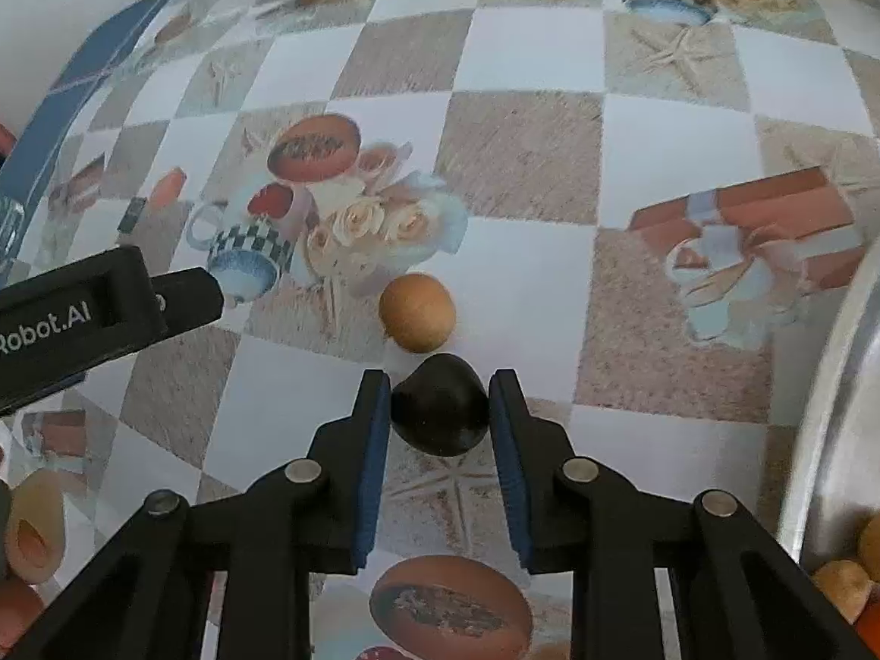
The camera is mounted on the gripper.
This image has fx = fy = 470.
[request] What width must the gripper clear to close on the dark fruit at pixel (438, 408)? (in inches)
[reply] 1.0 in
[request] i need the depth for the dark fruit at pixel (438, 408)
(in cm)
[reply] 11.9 cm
